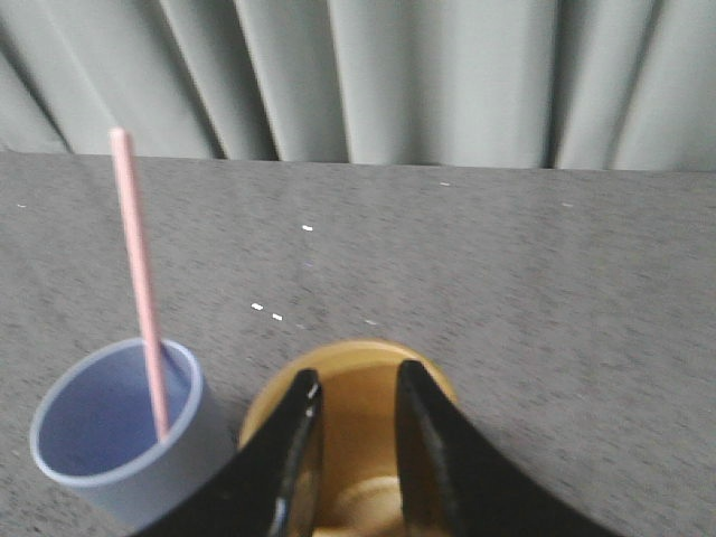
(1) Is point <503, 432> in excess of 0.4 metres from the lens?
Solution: No.
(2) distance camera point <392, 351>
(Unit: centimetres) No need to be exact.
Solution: ~23 centimetres.
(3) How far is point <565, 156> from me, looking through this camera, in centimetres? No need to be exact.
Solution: ~50 centimetres.
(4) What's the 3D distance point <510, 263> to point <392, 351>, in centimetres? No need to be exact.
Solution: ~23 centimetres.
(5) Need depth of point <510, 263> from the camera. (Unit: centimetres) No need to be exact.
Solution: ~43 centimetres.
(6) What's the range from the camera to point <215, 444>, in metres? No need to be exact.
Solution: ~0.28 metres.
